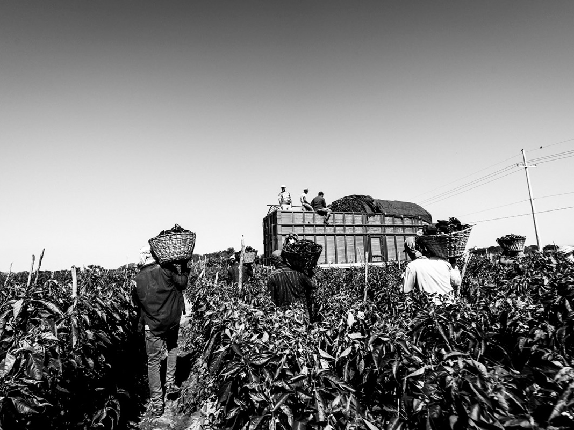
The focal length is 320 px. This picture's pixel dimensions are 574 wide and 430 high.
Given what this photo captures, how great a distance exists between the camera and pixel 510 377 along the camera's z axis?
1.19 metres

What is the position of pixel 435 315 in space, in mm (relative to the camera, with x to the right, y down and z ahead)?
(940, 643, 2001)

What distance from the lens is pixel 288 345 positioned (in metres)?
1.86

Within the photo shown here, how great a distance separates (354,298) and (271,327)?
64.5 inches

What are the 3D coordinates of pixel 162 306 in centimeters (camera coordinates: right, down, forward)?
(-141, 105, 369)

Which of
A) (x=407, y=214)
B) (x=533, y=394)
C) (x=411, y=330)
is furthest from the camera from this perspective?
(x=407, y=214)

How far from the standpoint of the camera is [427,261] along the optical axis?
3636mm

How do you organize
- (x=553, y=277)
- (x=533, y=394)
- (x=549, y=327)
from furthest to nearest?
(x=553, y=277)
(x=549, y=327)
(x=533, y=394)

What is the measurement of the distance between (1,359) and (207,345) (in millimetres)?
1520

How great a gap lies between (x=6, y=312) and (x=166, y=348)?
220 cm

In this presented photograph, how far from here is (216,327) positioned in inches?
124

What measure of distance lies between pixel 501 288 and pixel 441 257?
72cm

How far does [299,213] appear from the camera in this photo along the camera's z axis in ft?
34.2

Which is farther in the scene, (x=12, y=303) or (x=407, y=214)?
(x=407, y=214)

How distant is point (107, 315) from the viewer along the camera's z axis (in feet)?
15.9

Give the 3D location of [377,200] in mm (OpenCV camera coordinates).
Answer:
(4045, -625, 14142)

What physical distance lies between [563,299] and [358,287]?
19.5 feet

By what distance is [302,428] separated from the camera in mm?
1408

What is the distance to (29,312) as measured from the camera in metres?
2.26

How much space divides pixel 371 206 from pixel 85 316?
10.2 m

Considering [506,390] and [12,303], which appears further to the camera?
[12,303]

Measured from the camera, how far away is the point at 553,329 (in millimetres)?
1536

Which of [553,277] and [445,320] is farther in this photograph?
[553,277]
